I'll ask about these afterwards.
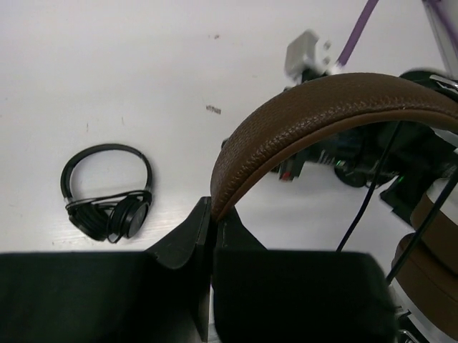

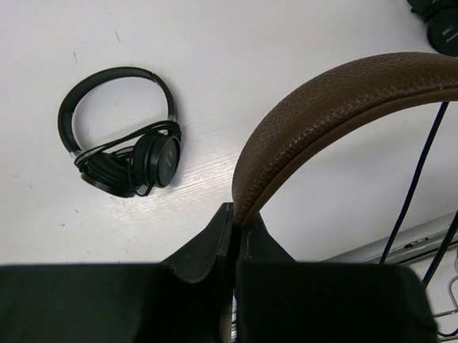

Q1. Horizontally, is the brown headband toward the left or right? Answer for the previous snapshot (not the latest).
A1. Right

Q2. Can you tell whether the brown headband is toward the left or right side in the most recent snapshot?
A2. Right

